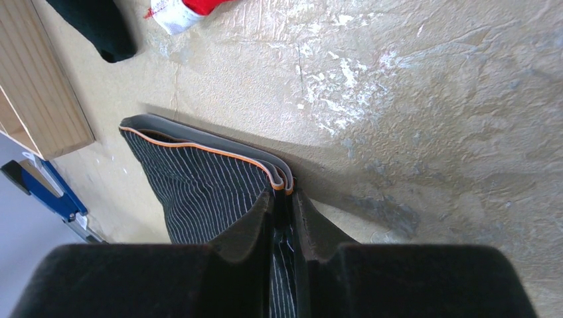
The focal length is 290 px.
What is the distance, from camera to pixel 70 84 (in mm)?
282

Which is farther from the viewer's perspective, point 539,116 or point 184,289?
point 539,116

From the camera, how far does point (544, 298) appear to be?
104 millimetres

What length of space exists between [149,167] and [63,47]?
145 mm

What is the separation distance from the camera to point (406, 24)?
9.0 cm

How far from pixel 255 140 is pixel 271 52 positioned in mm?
50

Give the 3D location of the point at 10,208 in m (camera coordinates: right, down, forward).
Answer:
(-0.631, 0.102, 0.650)

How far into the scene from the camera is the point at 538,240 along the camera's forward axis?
9.6 centimetres

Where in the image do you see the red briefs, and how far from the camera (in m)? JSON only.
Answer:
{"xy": [176, 14], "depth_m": 0.128}

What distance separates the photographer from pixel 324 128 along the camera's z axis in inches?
5.02

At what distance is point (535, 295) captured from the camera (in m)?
0.106

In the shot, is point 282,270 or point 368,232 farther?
point 282,270

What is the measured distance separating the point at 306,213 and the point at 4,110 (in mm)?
413

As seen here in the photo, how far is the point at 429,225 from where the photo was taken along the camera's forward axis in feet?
0.390

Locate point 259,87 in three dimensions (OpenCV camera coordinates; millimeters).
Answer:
(-13, -37, 139)

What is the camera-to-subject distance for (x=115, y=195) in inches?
14.57

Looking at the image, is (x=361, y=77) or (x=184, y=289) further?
(x=361, y=77)

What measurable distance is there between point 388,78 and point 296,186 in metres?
0.073
